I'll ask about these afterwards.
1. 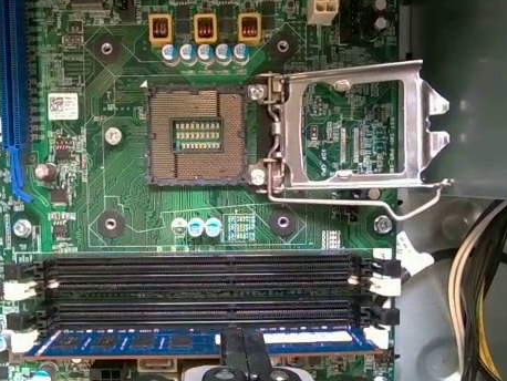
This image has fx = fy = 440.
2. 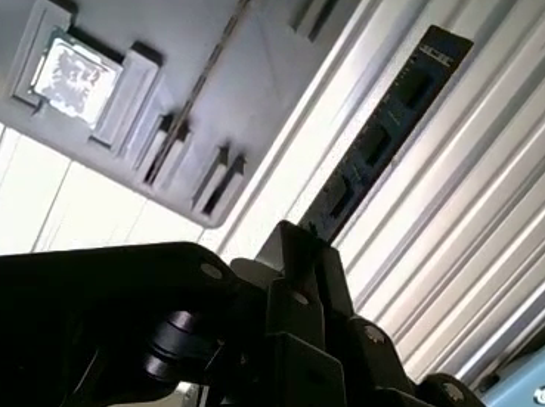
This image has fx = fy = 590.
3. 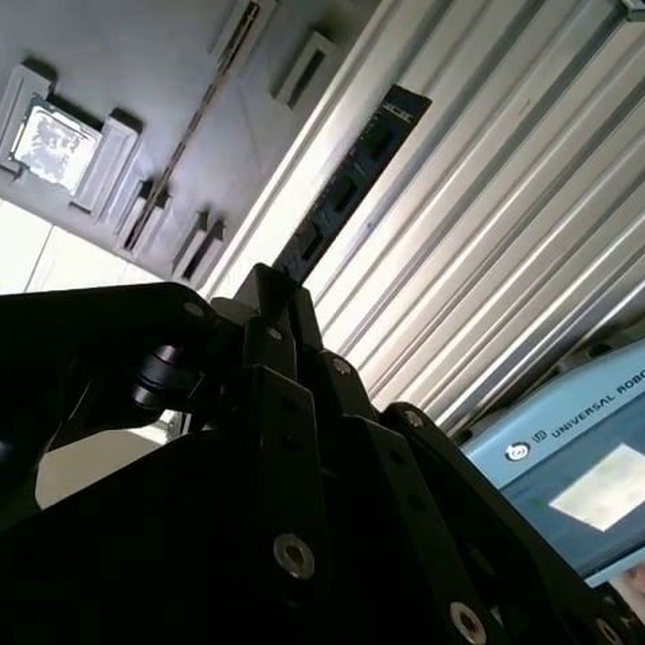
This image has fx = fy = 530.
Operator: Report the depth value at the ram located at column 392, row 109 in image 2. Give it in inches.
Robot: It's 5.6 inches away.
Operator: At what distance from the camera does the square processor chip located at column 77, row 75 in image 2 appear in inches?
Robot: I'd estimate 11.7 inches.
